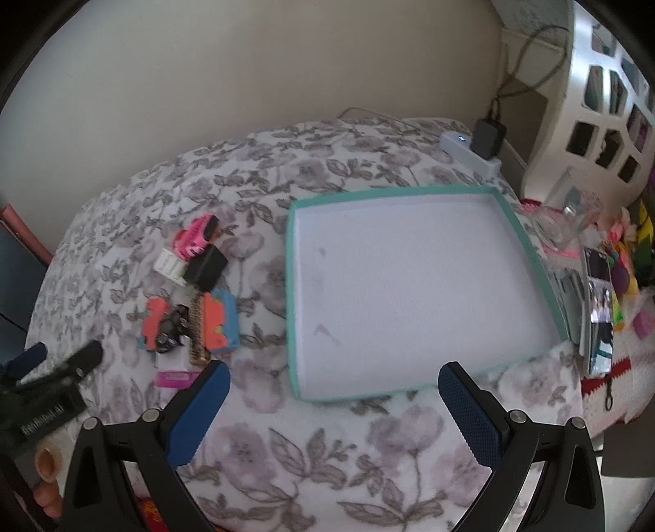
I need the actual distance from the white power strip at (471, 154) to the teal-rimmed white tray at (528, 242), not the on-screen one. approximately 18.8 cm
Who's closer to the camera, the white power strip at (471, 154) or the teal-rimmed white tray at (528, 242)? the teal-rimmed white tray
what depth is pixel (243, 290) at approximately 28.0 cm
Looking at this photo, what's the depth of pixel (333, 105)? approximately 45.2 cm
Give me the depth of pixel (187, 362). approximately 22.6 cm
Quick one: depth of pixel (202, 211)? approximately 34.2 cm
Which is farther out, pixel (263, 208) or pixel (199, 268)? pixel (263, 208)
In this picture, how far from the camera is pixel (322, 243)? approximately 29.4 cm
